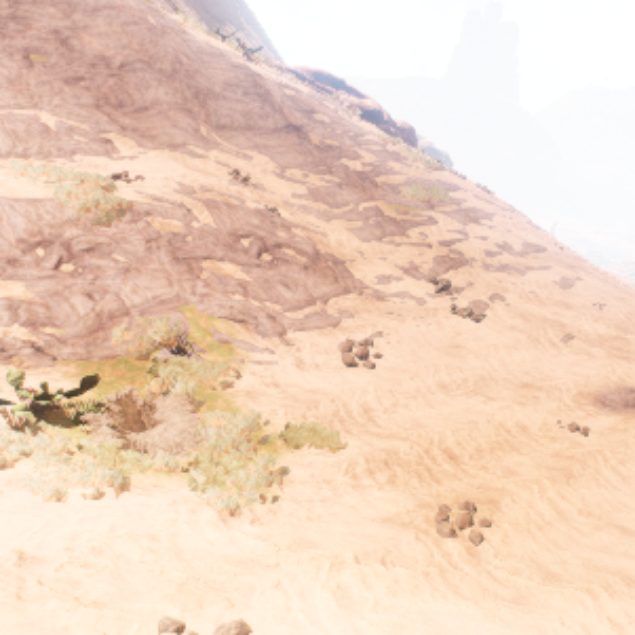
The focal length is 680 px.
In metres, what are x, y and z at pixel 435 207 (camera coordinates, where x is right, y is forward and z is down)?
(2.88, 15.81, -2.62)

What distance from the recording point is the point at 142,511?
5596 mm

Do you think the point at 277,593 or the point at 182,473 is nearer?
the point at 277,593

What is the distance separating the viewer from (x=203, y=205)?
11.8 metres

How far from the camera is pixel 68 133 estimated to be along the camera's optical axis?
13.5 m

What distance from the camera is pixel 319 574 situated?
4.87 metres

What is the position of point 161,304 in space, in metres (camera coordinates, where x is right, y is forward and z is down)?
(-1.95, 9.55, -0.17)

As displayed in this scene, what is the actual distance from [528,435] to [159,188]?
729 cm

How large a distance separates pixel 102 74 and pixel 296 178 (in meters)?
4.43

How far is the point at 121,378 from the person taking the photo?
8.29 m

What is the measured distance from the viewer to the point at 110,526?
5.30 m

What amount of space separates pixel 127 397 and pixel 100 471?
72 centimetres

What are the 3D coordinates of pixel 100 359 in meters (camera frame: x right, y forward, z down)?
(-2.41, 8.55, 0.49)

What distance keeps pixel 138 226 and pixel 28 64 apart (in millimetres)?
6383

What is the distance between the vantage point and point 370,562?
202 inches

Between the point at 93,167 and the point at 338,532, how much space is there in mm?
9356

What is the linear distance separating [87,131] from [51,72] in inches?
84.4

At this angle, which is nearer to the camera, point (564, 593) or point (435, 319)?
point (564, 593)

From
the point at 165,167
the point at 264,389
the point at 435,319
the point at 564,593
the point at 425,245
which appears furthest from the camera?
the point at 425,245

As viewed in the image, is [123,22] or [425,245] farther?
[123,22]

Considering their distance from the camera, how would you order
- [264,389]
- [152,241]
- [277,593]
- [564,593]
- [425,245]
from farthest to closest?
[425,245]
[152,241]
[264,389]
[564,593]
[277,593]

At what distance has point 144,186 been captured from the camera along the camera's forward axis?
38.6 ft

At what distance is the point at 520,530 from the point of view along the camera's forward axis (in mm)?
5841
